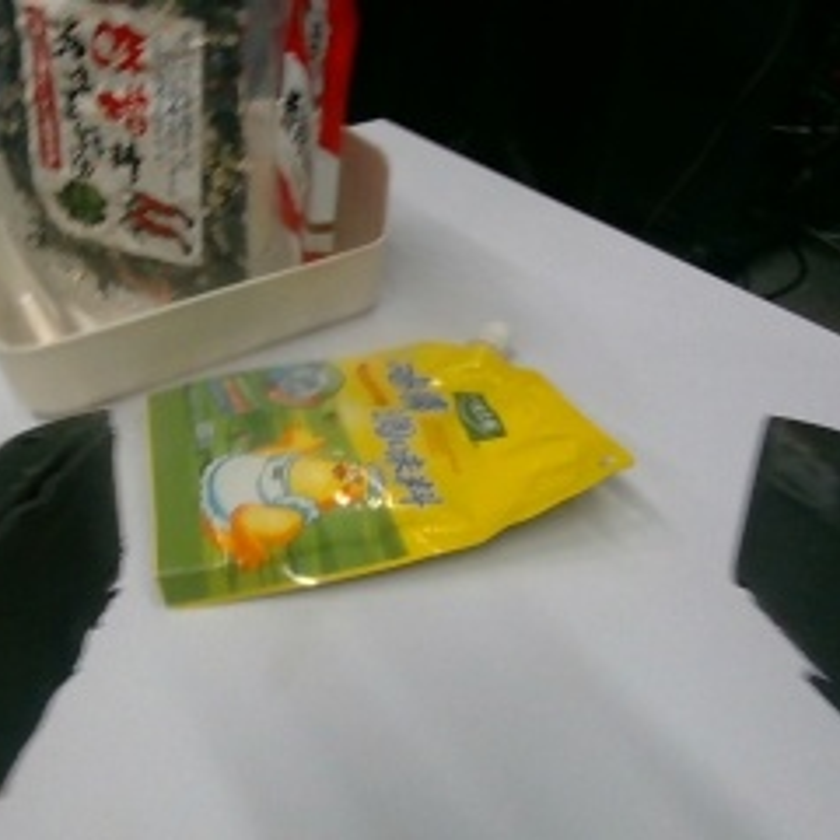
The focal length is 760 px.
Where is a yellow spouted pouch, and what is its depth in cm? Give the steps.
Position in the image: (344, 467)
Endpoints: (156, 499), (591, 426)
Span in pixels = √((591 − 156)² + (499 − 426)²) = 441 px
True span ≈ 19.8 cm
Depth = focal length × true span / span in pixels = 760 × 19.8 / 441 = 34.1 cm
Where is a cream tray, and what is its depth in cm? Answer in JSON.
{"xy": [71, 369], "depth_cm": 36.7}
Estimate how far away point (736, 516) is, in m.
0.332
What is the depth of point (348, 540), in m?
0.308
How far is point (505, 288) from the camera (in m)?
0.482
